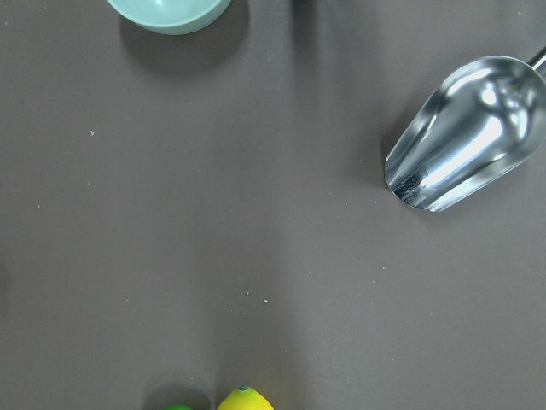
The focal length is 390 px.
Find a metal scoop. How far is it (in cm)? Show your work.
Position in the image: (480, 124)
Opposite edges: (445, 80), (501, 174)
Apparent span = √((501 − 445)² + (174 − 80)²) = 109 px
Real span ≈ 9.8 cm
Distance = focal length × real span / apparent span = 390 × 9.8 / 109 = 35.1 cm
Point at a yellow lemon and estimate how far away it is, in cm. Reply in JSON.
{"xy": [245, 397], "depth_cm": 35.7}
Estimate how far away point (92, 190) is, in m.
0.410
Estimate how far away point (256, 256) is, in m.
0.394
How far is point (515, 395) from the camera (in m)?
0.369
